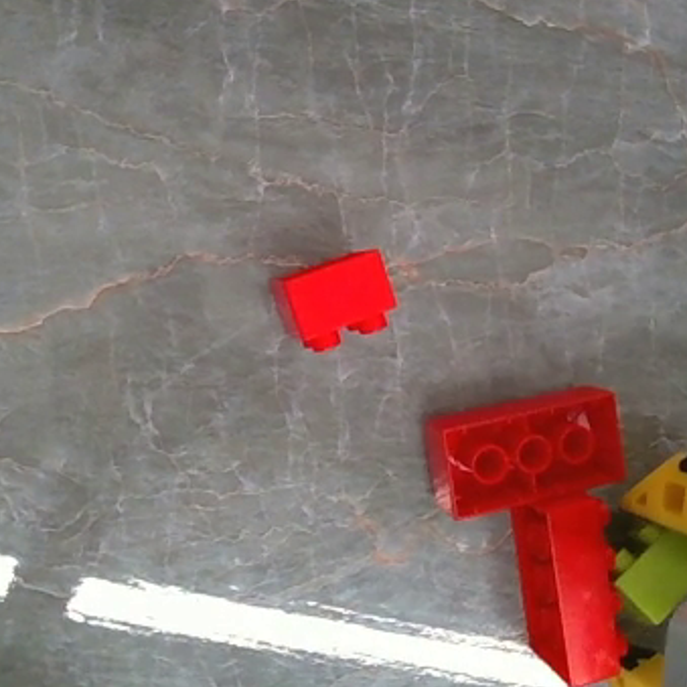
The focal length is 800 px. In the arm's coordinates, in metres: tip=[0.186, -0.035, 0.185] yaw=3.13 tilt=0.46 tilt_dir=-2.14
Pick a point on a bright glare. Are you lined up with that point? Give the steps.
Bright glare: pixel (282, 619)
Going straight down, the gripper lands at: (210, 418)
Gap right in the picture: about 0.023 m
Gap up in the picture: about -0.072 m
Picture right, in the arm's axes = (cos(yaw), sin(yaw)) = (cos(3.13), sin(3.13)) = (-1.000, 0.012)
Picture up, in the arm's axes = (-sin(yaw), cos(yaw)) = (-0.012, -1.000)
Move = gap right * picture right + gap up * picture up = 0.023 * (-1.000, 0.012) + (-0.072) * (-0.012, -1.000) = (-0.022, 0.072) m
Target = tip + move = (0.186, -0.035) + (-0.022, 0.072) = (0.164, 0.037) m
Distance to move = sqrt((-0.022)^2 + 0.072^2) = 0.075 m
Lined up (within 0.02 m)? 0.075 >= 0.02, so no
